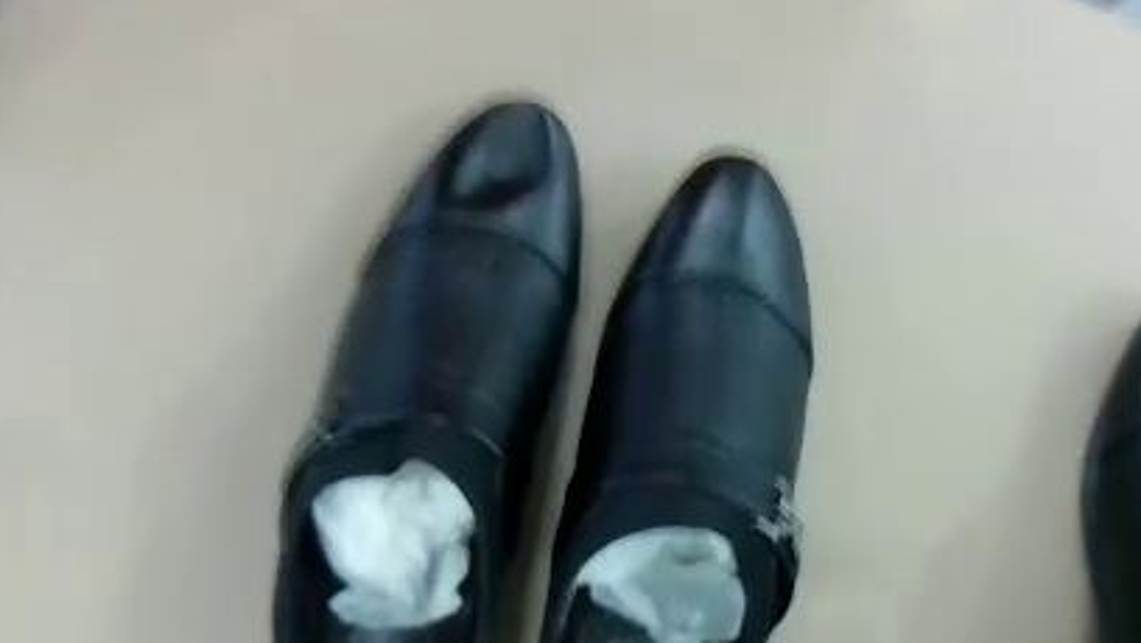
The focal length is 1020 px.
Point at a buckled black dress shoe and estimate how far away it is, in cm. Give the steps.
Position in the image: (451, 348)
Edges: (316, 419), (533, 472)
Span in pixels = √((533 - 316)² + (472 - 419)²) = 223 px
True span ≈ 7.5 cm
Distance = focal length × true span / span in pixels = 1020 × 7.5 / 223 = 34.3 cm
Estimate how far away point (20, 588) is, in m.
0.36
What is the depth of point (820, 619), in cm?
41.2
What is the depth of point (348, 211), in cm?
40.3
